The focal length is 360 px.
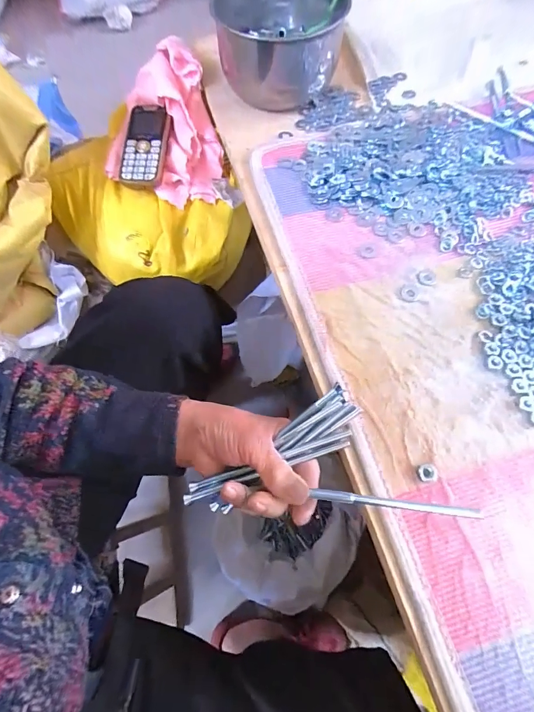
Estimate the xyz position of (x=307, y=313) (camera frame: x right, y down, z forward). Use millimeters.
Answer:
(40, -42, 353)

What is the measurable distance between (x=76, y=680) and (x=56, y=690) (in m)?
0.033

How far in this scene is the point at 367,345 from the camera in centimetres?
34.3

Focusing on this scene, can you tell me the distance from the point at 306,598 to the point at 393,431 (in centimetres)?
38.3

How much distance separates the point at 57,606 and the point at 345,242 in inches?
15.90

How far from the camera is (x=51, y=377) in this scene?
33.7 centimetres

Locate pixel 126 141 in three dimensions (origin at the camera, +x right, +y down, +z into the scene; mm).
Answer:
(-190, -290, 483)

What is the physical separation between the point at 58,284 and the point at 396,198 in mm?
515

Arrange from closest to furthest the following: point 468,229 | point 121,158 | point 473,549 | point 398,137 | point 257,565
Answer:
point 473,549 < point 468,229 < point 398,137 < point 121,158 < point 257,565

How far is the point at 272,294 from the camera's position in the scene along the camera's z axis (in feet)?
1.906

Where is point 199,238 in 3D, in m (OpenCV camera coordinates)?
(-0.095, -0.165, 0.501)

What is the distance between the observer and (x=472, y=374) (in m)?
0.336

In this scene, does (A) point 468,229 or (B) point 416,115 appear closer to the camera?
(A) point 468,229

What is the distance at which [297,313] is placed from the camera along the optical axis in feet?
1.175

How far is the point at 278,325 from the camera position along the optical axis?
2.102ft

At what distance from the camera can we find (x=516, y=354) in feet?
1.112

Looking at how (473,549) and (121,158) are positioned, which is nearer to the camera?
(473,549)

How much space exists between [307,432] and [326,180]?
0.303 metres

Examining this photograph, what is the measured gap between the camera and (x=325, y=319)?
353 millimetres

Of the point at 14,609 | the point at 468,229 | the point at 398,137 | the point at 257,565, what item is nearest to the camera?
the point at 14,609

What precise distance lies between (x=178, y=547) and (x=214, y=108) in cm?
76.8

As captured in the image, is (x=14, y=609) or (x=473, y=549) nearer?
(x=14, y=609)

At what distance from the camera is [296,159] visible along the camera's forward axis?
44.2 centimetres
